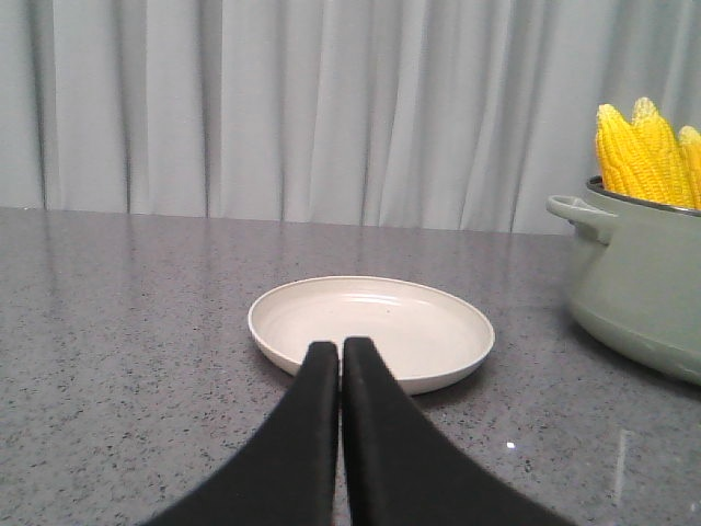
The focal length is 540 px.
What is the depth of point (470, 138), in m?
0.843
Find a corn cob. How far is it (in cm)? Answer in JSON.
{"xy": [653, 130], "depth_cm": 52.4}
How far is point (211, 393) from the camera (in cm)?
37.3
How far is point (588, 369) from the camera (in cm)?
43.5
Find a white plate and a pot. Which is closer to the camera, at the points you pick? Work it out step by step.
White plate: at (432, 339), depth ≈ 45.5 cm
Pot: at (633, 287), depth ≈ 41.1 cm
Depths: 41.1 < 45.5
Closer to the camera: pot
